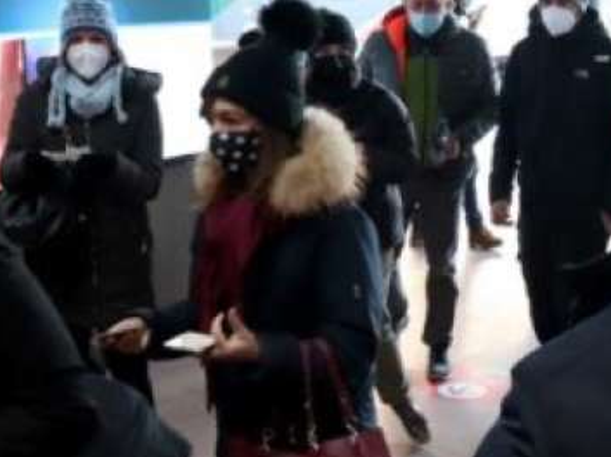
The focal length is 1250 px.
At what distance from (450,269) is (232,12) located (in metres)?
6.64

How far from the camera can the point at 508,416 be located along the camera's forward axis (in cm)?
109

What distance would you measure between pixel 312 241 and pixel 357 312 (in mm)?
158

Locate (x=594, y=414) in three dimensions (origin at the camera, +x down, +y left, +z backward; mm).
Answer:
(155, -240, -1025)

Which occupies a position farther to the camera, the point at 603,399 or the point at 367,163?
the point at 367,163

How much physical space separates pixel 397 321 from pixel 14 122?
182 cm

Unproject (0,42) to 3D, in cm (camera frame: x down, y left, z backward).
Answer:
(-73, 119, -507)

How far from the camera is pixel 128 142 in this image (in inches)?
157

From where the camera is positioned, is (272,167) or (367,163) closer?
(272,167)

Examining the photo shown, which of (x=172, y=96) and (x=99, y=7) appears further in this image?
(x=172, y=96)

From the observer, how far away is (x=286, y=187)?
233cm

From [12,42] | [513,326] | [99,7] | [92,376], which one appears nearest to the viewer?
[92,376]

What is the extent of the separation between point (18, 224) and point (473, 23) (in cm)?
616

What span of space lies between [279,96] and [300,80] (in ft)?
0.33

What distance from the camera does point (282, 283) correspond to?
2.37 meters

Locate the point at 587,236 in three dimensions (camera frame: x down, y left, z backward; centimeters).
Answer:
(3, -105, -459)

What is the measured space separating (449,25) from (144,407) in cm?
401

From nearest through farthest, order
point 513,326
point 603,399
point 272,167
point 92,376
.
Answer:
point 603,399 < point 92,376 < point 272,167 < point 513,326

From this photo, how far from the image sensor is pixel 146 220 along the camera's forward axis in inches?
156

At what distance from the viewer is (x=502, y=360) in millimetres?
5594

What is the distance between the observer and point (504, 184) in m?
4.96

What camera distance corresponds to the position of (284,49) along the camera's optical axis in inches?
96.0

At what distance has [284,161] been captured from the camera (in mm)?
2370
